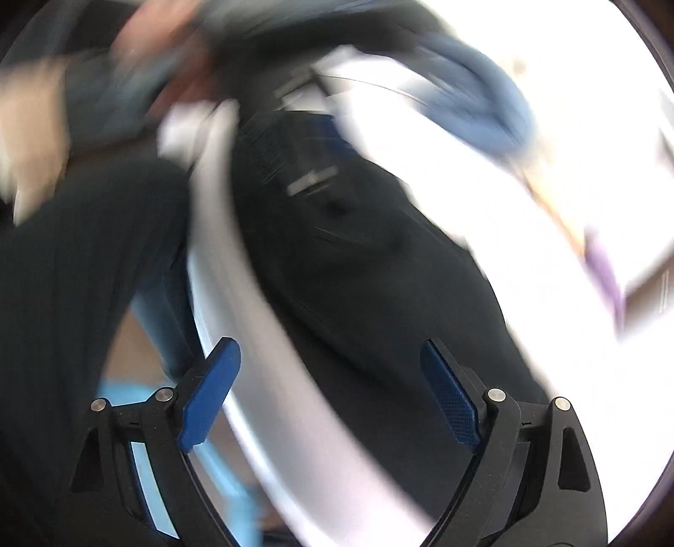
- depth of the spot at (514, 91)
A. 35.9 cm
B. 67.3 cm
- B
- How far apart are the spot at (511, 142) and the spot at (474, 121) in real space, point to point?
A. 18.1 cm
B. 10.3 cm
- A
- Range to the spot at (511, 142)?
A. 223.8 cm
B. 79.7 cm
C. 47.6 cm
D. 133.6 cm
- B
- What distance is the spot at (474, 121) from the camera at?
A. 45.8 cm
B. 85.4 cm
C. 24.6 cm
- B
